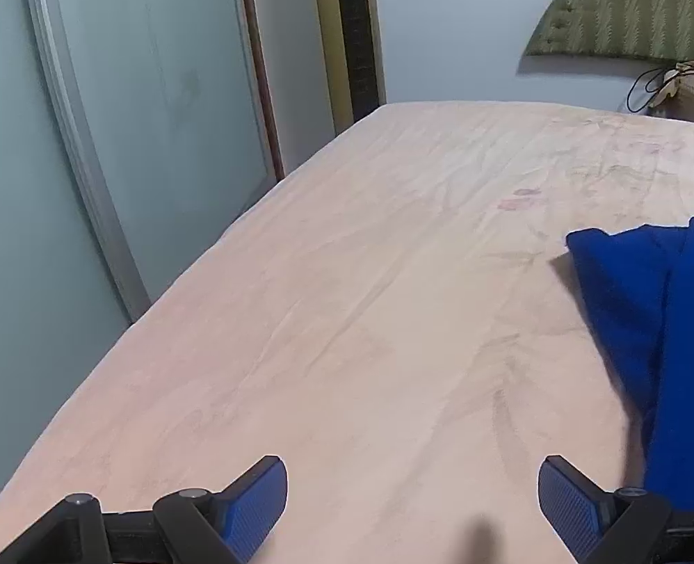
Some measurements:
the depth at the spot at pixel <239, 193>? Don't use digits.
One hundred thirty-one centimetres.
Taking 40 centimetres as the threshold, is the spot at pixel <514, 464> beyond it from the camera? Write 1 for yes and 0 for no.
0
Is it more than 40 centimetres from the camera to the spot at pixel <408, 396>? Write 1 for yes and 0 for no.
0
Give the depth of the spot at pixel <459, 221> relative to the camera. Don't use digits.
Thirty-eight centimetres.
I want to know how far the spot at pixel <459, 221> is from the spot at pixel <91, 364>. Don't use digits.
Sixty-seven centimetres.
